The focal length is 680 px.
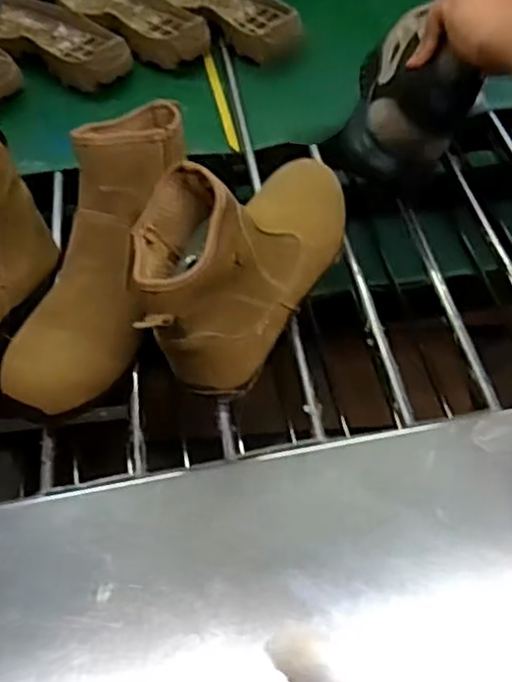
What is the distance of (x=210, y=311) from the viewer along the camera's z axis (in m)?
0.49

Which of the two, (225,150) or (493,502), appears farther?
(225,150)

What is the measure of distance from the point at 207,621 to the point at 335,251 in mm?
332

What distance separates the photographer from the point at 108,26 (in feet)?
2.84

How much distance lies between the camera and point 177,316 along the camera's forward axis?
18.64 inches

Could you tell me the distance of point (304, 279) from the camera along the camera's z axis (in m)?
0.57

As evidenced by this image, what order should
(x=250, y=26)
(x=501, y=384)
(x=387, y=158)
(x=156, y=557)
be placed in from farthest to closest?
1. (x=501, y=384)
2. (x=250, y=26)
3. (x=387, y=158)
4. (x=156, y=557)

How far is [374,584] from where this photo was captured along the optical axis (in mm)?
424

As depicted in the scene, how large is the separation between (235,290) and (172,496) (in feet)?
0.51

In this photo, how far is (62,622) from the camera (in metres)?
0.42

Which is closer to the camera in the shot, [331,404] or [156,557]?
[156,557]

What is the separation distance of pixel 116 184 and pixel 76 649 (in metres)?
0.32

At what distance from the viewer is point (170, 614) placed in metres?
0.42

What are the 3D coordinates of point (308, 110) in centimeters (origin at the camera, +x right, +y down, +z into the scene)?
(7.2, -31.0, 93.5)

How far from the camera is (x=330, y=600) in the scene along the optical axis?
0.42 metres

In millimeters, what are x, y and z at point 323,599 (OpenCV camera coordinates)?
(43, 163, 419)

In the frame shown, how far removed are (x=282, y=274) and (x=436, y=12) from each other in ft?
0.78

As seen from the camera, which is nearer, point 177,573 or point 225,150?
point 177,573

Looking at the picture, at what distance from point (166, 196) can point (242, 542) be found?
0.25 metres

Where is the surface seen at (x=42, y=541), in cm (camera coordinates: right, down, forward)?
(-14.2, 13.3, 45.0)

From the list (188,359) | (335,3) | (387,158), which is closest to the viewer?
(188,359)

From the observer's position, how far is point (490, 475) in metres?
0.47

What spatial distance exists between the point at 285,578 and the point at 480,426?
0.18 meters
